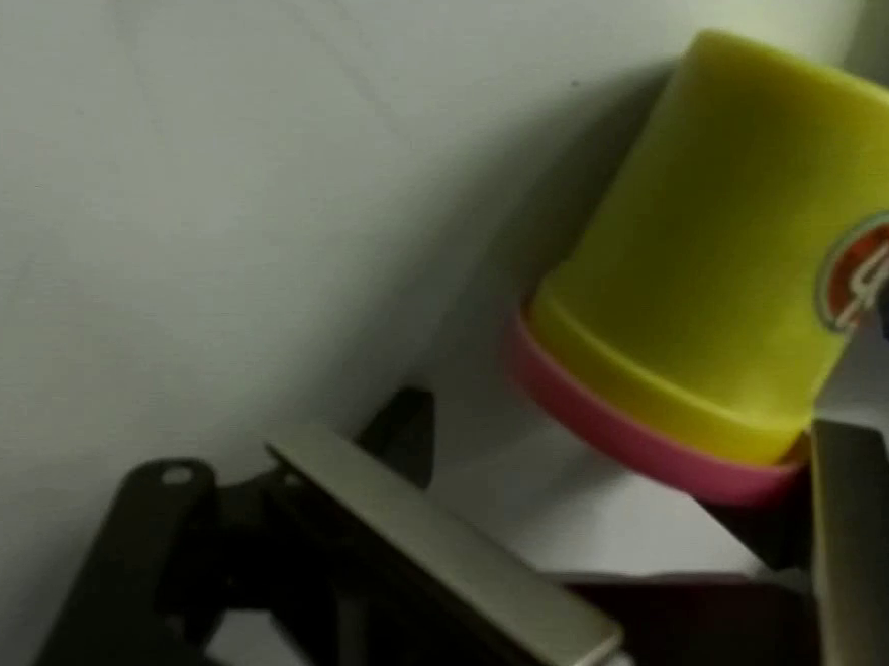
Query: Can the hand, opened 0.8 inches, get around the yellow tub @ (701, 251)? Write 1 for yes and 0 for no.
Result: 0
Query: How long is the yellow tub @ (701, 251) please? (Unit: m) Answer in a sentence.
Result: Tip to tip, the yellow tub @ (701, 251) measures about 0.058 metres.
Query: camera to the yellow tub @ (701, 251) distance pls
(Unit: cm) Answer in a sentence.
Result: The yellow tub @ (701, 251) is at a depth of 10.0 centimetres.
